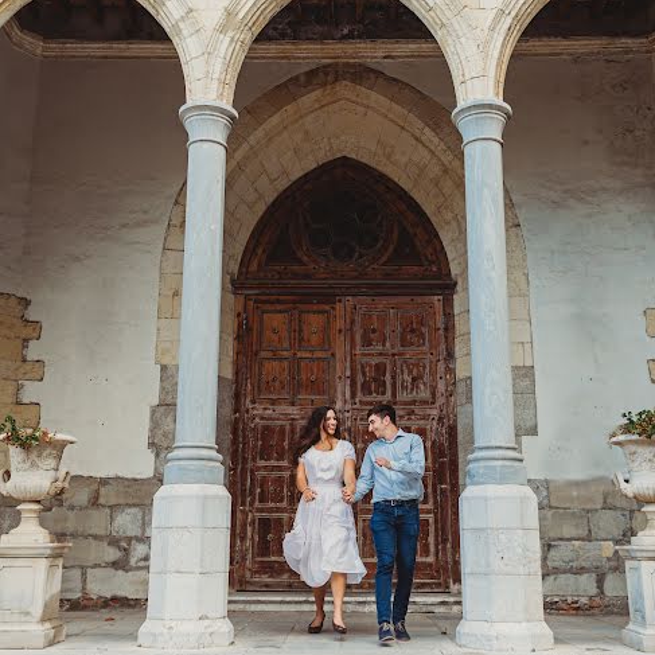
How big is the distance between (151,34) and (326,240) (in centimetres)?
263

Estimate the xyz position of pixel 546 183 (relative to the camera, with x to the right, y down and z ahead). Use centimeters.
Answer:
(208, -136, 828)

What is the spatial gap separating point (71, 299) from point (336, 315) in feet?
8.21

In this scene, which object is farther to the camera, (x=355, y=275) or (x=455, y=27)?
(x=355, y=275)

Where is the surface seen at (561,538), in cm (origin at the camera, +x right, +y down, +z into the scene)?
(202, 182, 758)

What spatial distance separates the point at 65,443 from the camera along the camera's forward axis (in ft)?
18.9

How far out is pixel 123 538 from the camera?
7695 mm

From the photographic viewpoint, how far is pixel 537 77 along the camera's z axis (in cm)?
851

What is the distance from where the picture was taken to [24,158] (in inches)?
334

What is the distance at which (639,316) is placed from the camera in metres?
7.95

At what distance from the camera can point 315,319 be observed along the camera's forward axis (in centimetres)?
870

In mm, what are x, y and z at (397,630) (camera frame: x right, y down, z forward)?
(447, 1931, 5648)

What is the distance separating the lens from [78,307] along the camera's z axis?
818cm

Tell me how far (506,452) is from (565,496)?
2.41 metres

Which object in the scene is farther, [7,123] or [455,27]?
[7,123]

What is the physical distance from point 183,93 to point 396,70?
6.81 ft

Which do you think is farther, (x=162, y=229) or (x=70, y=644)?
(x=162, y=229)

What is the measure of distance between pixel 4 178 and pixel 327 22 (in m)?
3.41

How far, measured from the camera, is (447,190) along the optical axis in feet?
28.1

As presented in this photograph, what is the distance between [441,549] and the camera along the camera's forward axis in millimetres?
8100

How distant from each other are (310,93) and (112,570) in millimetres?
4728
